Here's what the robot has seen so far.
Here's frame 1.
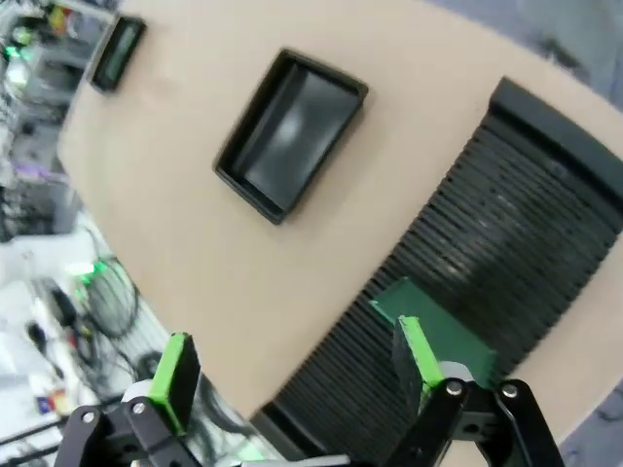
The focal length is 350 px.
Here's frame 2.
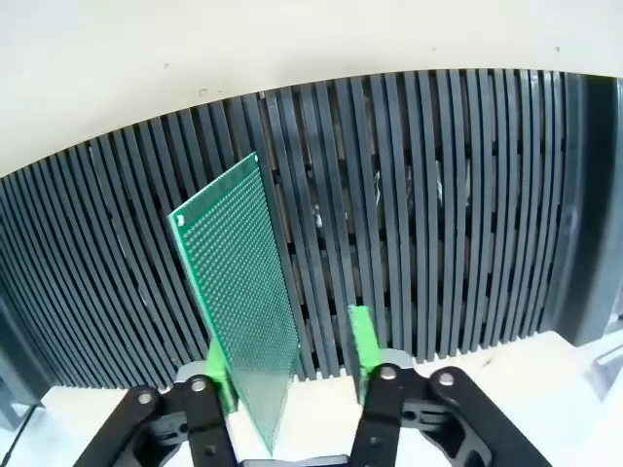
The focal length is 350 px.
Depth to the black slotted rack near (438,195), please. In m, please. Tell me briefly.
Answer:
Roughly 0.172 metres from the viewpoint.
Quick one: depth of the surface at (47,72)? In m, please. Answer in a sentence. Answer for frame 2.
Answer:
I'd say 0.153 metres.
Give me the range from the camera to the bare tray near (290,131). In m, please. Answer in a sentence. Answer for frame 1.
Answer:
The depth is 0.428 metres.
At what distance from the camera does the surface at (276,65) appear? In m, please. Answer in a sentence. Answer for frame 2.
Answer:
I'd say 0.162 metres.
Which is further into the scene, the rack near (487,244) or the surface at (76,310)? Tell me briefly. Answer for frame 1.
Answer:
The surface at (76,310), by depth.
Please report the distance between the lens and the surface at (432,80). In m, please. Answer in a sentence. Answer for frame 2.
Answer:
The depth is 0.148 metres.
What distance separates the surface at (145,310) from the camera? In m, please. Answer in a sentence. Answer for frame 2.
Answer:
It's about 0.199 metres away.
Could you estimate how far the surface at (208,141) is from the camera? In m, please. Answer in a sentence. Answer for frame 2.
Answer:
It's roughly 0.156 metres from the lens.
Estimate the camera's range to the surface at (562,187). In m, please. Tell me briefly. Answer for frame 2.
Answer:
0.165 metres or so.
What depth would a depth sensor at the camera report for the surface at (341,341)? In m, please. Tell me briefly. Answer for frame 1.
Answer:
Depth: 0.377 metres.
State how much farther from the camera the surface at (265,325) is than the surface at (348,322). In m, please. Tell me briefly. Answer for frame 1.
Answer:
0.074 metres farther.
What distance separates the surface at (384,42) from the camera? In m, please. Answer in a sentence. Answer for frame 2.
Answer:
The surface at (384,42) sits about 0.157 metres away.
